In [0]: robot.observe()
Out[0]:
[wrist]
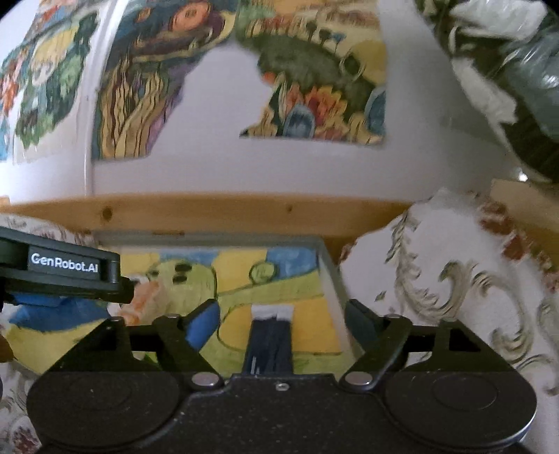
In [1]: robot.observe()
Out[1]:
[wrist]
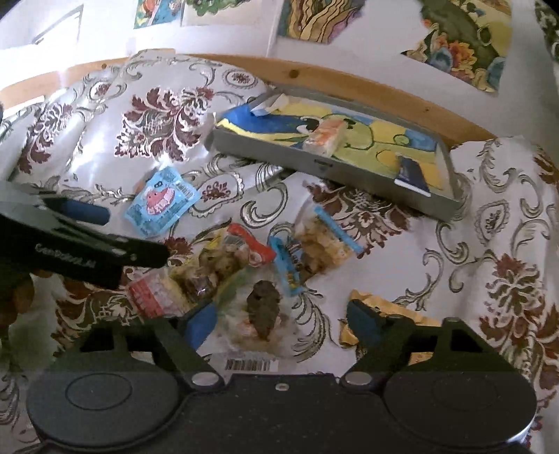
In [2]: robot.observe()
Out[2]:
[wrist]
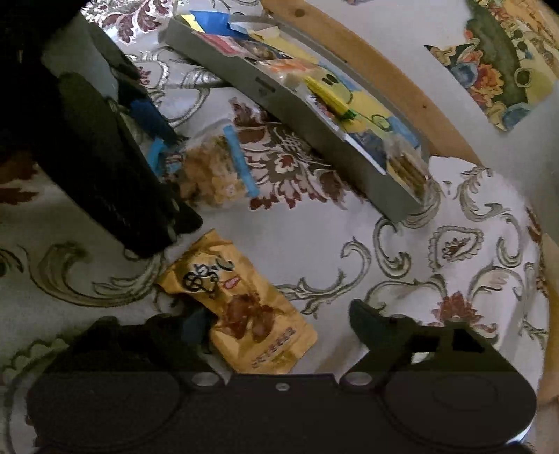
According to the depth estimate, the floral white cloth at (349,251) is 20.6 centimetres from the camera.
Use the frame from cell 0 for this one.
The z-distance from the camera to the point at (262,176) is 40.2 centimetres.
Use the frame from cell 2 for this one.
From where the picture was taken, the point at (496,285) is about 15.9 centimetres away.
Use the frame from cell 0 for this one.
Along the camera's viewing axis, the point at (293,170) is 40.1 centimetres out.
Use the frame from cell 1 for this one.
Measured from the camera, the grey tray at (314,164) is 31.3 centimetres away.
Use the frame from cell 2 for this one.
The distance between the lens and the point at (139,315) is 11.7 centimetres.
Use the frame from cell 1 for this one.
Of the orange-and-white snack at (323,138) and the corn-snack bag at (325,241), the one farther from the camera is the orange-and-white snack.
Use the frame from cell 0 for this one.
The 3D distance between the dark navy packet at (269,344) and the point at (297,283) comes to 12.3 centimetres.
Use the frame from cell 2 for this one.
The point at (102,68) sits 9.0 centimetres from the camera.
